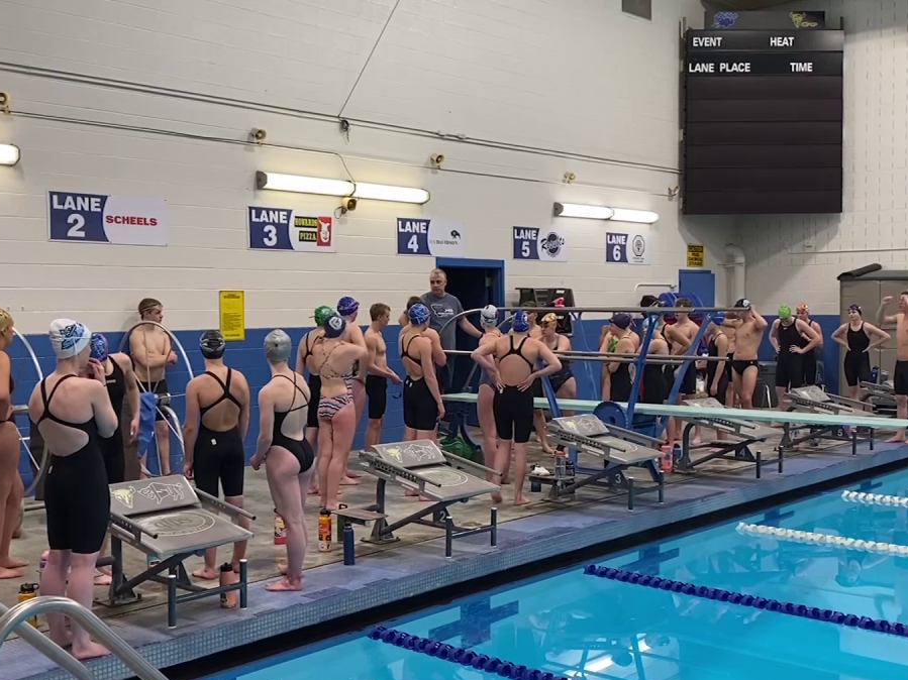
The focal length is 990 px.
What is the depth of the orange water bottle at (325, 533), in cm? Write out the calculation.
Endpoints: (325, 508), (325, 552)
Physical span ≈ 28.7 cm
Span in the image = 552 − 508 = 44 px
Distance from the camera = focal length × physical span / span in the image = 990 × 28.7 / 44 = 645.8 cm
